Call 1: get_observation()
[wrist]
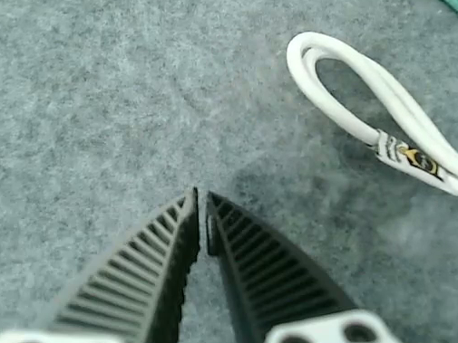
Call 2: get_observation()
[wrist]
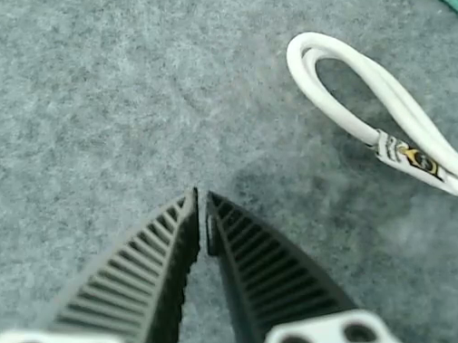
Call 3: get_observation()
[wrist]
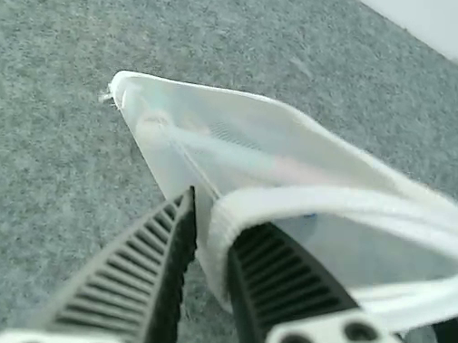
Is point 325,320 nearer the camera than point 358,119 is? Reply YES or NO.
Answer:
YES.
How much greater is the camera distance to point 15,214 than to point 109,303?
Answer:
6.8 inches.
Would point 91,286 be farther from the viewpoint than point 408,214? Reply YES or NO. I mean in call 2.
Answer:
NO.
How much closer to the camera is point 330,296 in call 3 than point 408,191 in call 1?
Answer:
2.8 inches.
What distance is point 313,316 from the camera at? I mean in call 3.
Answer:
3.4 inches.
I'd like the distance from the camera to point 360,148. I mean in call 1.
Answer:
6.5 inches.
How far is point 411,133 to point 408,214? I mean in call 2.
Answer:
1.2 inches.
